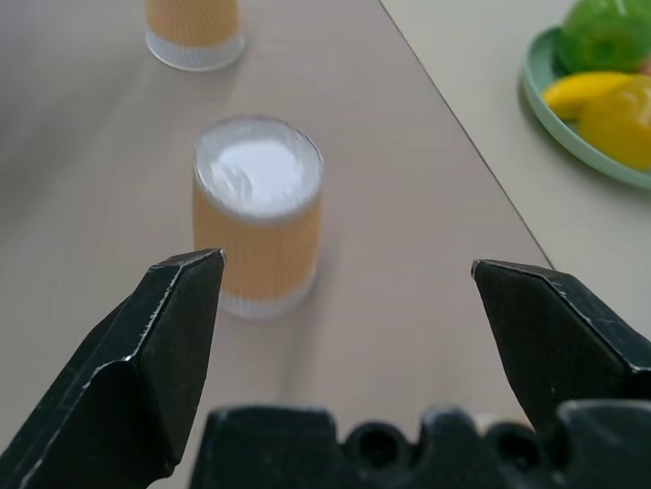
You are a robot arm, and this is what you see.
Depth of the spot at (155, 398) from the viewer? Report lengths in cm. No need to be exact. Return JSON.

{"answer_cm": 6}

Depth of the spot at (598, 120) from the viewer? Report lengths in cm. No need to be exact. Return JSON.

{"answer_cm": 31}

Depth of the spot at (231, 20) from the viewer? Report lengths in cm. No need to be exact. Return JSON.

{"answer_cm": 31}

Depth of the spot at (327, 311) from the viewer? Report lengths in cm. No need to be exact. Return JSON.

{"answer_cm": 24}

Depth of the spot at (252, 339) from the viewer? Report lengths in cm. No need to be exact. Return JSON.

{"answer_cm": 22}

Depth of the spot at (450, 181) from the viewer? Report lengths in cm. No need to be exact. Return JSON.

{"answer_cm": 31}

